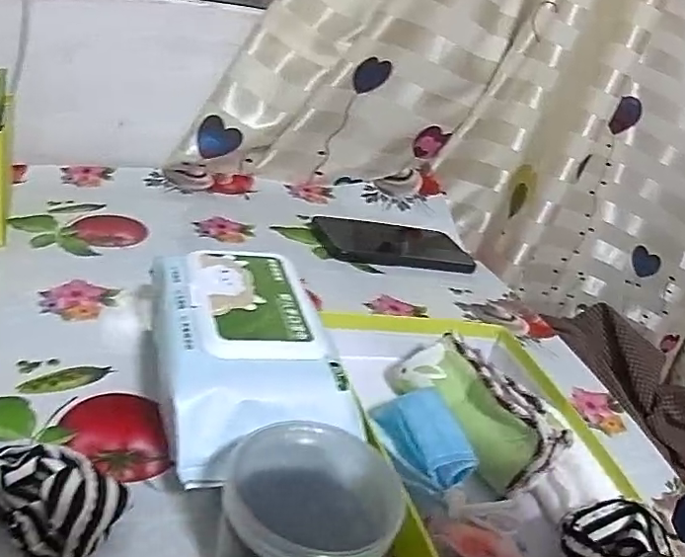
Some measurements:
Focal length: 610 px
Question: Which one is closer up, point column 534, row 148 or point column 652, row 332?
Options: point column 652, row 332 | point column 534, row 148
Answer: point column 534, row 148

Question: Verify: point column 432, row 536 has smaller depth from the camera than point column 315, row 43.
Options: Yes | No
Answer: Yes

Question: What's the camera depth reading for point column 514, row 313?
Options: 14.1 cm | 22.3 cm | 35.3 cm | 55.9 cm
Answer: 55.9 cm

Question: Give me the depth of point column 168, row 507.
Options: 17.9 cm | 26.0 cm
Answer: 26.0 cm

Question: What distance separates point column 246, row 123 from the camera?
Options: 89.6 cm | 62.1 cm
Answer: 62.1 cm

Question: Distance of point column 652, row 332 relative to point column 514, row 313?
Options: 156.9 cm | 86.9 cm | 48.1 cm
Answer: 48.1 cm

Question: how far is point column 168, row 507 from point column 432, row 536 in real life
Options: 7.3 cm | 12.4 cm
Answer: 12.4 cm

